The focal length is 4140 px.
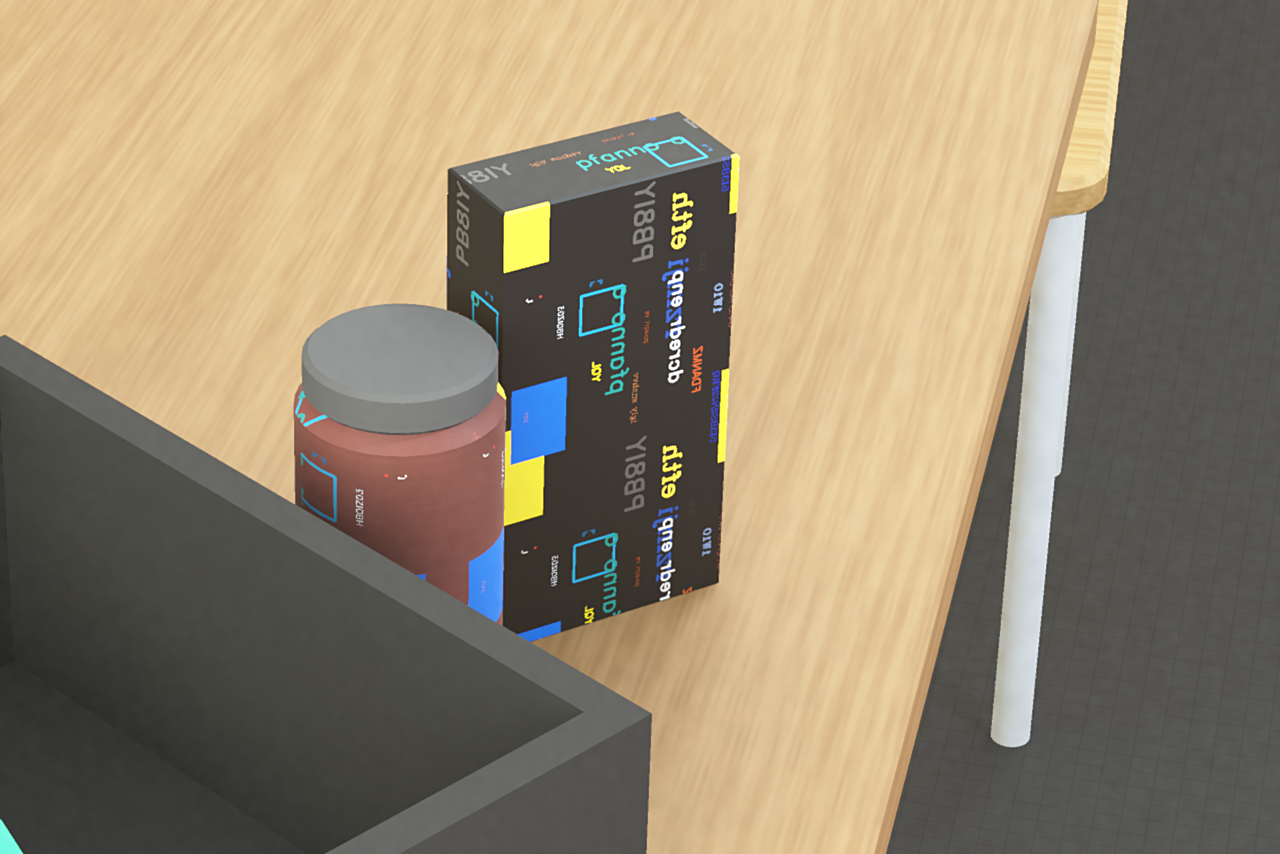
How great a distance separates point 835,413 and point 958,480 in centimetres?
6.4

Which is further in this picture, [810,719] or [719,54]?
[719,54]

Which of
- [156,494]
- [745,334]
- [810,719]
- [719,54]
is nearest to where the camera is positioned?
[156,494]

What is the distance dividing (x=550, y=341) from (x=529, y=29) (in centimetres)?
50.9

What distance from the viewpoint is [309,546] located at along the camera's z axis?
4.147 feet

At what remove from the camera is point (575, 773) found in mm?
1177

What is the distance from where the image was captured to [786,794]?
136.6cm

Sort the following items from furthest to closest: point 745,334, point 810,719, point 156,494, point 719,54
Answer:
point 719,54, point 745,334, point 810,719, point 156,494

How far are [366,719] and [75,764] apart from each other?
13.7cm

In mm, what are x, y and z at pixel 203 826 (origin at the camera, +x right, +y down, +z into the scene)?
(-141, 129, 1335)

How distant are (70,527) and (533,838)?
255 mm

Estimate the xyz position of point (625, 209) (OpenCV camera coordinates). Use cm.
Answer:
(-0.5, -7.2, 137.1)

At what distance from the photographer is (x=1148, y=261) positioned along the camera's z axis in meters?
3.640

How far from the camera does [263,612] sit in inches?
50.91

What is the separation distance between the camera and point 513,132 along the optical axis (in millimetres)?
1776

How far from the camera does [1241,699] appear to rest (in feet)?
10.027

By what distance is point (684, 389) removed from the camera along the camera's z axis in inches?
55.98

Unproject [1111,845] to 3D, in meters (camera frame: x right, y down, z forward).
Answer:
(0.330, 0.293, 2.895)

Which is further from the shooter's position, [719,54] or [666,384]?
[719,54]

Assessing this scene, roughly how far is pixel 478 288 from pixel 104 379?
261 mm

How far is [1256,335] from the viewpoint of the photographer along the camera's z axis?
3.531m

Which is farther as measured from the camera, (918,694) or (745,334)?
(745,334)

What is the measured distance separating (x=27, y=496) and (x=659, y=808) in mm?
233
